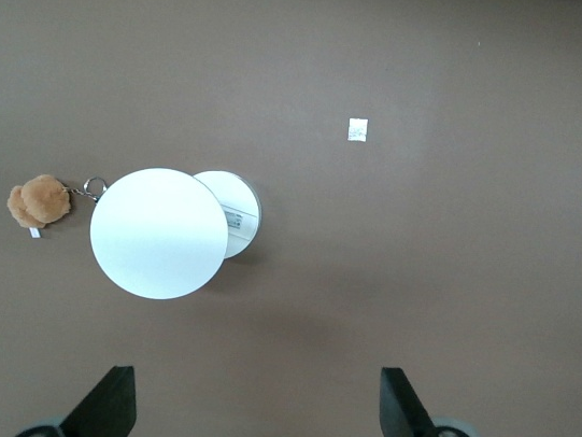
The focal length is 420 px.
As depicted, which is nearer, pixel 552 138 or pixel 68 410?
pixel 552 138

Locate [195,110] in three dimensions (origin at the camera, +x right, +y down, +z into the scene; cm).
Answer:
(-13.0, -14.6, 56.3)

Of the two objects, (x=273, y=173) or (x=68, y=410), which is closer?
(x=273, y=173)

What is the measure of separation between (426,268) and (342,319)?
13.7cm

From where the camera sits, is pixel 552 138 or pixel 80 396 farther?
pixel 80 396

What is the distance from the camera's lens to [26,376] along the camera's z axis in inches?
23.78

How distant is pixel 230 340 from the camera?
0.596m

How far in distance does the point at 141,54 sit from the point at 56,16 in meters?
0.124

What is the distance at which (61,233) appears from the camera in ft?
1.908

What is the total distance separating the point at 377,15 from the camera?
1.796 feet

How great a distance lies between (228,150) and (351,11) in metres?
0.244

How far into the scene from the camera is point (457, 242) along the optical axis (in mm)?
578

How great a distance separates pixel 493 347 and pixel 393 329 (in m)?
0.145

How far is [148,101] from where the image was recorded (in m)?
0.562

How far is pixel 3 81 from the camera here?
0.560 m

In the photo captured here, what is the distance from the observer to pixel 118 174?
0.572 meters

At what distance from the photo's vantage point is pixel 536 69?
553 millimetres

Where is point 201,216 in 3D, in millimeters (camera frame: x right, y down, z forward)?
(-78, -1, 365)

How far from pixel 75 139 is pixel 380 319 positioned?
49.2 centimetres

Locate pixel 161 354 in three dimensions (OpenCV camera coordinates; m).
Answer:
(-0.187, 0.197, 0.599)

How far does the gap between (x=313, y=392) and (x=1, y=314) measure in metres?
0.467
